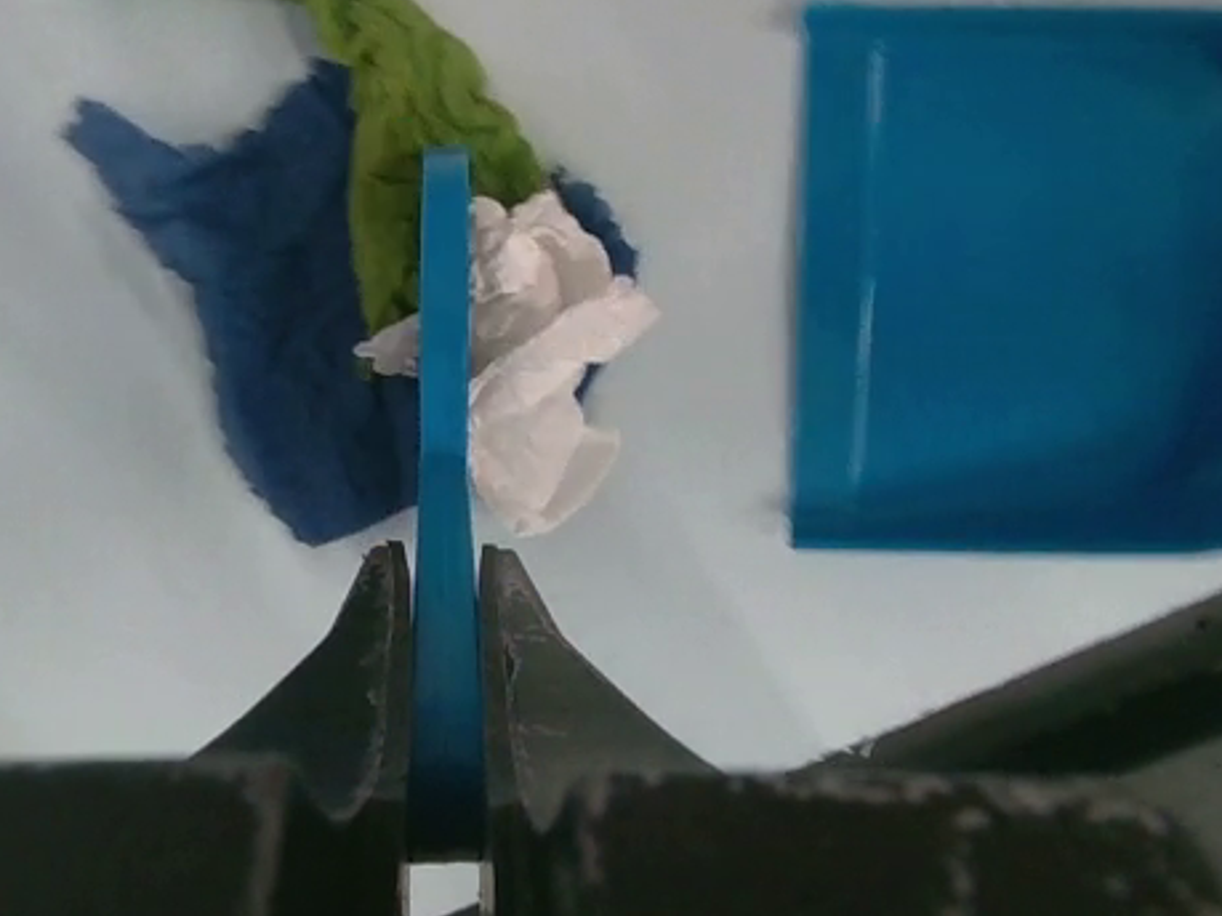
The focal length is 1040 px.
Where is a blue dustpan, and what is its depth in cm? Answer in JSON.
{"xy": [1055, 240], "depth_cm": 24.3}
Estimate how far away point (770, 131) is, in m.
0.237
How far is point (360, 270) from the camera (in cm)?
23.9
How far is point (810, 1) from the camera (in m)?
0.228
